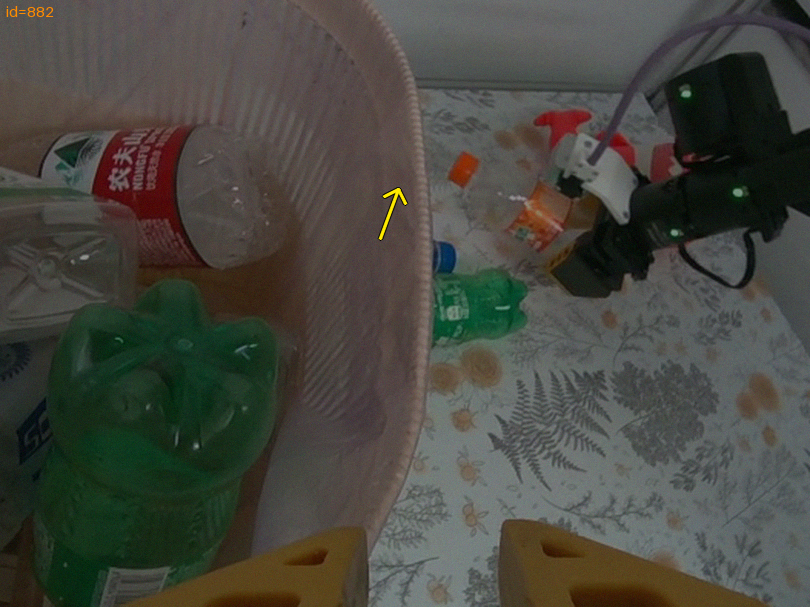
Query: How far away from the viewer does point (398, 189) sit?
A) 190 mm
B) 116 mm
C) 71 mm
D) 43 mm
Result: A) 190 mm
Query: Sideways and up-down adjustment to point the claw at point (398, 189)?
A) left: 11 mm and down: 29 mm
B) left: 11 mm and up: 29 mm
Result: B) left: 11 mm and up: 29 mm
